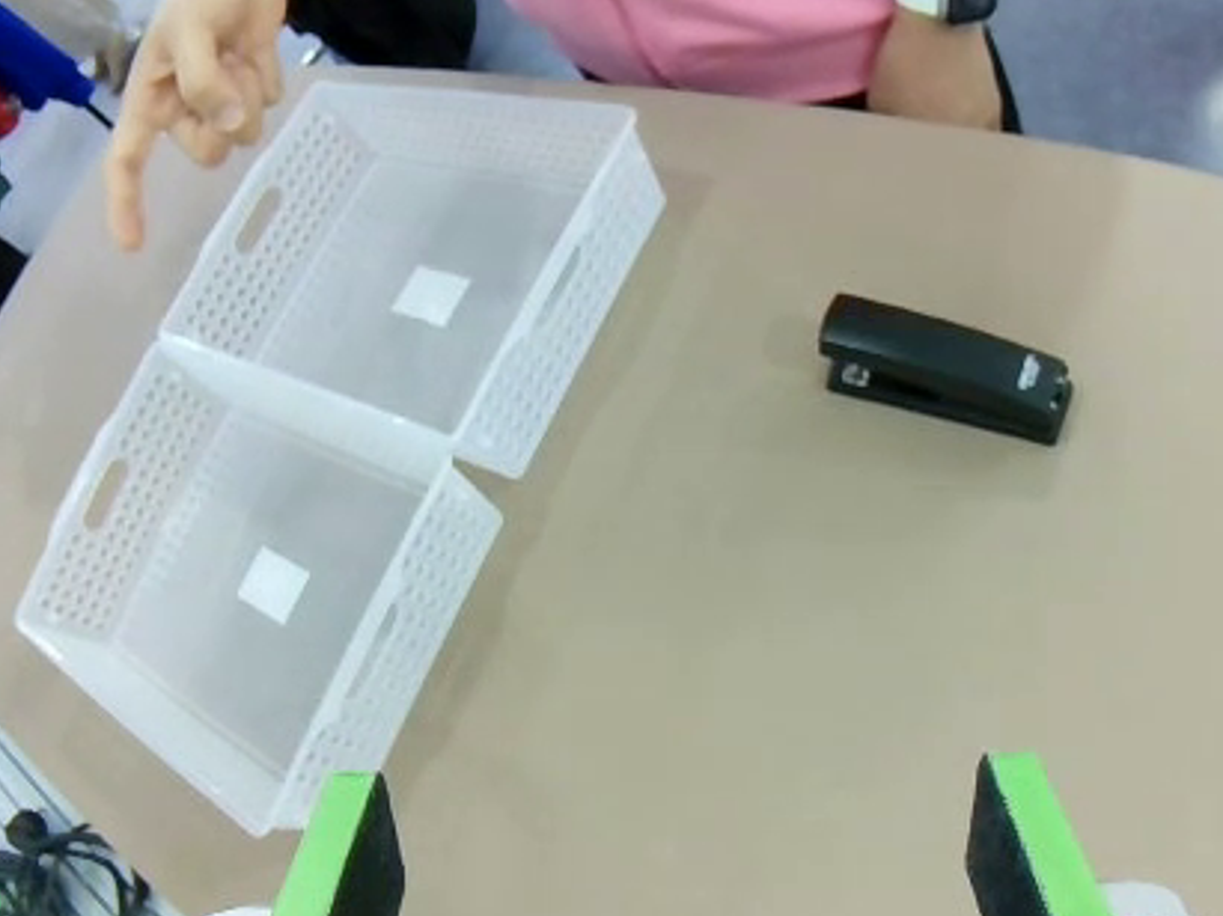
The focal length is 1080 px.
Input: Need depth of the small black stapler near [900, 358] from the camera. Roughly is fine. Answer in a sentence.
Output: Looking through the camera, the small black stapler near [900, 358] is about 47 centimetres away.
